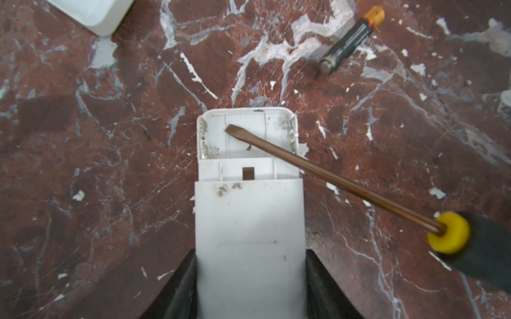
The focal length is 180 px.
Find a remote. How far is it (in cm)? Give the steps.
Pixel: (249, 215)
Endpoints: (194, 215), (304, 212)
Size in pixels = √((304 - 194)² + (215 - 212)²) = 110 px
True size ≈ 5.2 cm
Depth = focal length × true size / size in pixels = 180 × 5.2 / 110 = 8.5 cm
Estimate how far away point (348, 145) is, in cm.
10.3
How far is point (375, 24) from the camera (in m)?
0.100
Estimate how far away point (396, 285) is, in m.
0.101
